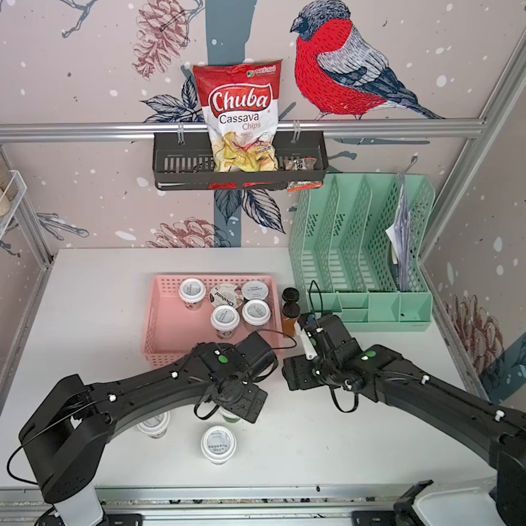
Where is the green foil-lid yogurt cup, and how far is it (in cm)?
(252, 290), 106.3 cm
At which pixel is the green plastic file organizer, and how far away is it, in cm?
(355, 242), 112.1 cm
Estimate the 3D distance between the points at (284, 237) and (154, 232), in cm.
41.4
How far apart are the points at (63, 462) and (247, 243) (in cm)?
92.6
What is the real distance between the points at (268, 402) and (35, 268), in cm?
85.3
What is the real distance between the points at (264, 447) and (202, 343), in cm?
36.5
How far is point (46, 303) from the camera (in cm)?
113.1
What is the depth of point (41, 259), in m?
1.253
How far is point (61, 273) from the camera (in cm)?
122.0
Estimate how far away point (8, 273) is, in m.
1.088
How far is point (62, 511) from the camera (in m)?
0.554
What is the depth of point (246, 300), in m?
1.036
